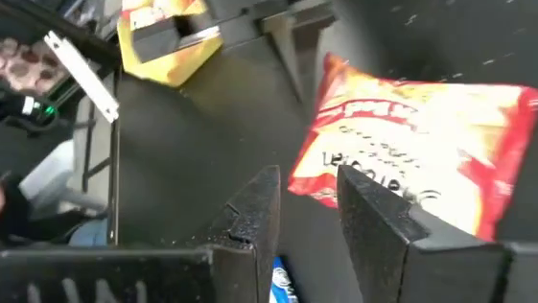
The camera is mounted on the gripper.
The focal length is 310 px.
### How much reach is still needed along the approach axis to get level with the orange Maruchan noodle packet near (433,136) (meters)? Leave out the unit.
0.080

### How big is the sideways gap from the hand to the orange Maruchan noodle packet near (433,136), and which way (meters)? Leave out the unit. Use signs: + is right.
+0.080

